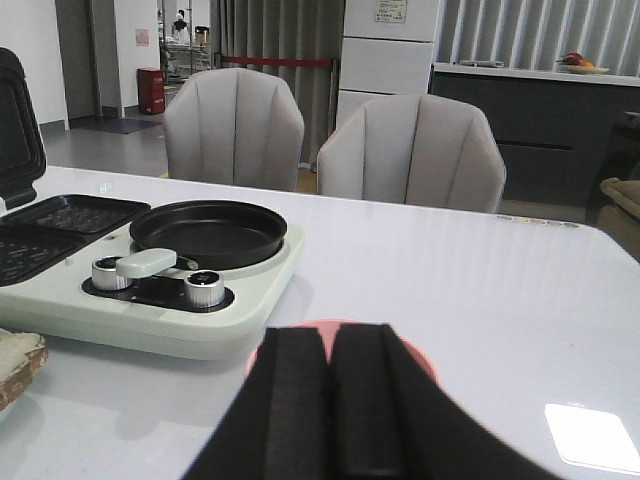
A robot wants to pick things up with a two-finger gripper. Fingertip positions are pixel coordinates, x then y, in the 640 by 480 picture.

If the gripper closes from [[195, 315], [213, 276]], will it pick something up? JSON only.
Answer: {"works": true}

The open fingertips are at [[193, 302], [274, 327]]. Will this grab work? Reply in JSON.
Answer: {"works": false, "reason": "finger_hits_object"}

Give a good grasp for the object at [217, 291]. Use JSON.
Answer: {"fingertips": [[171, 296], [236, 292]]}

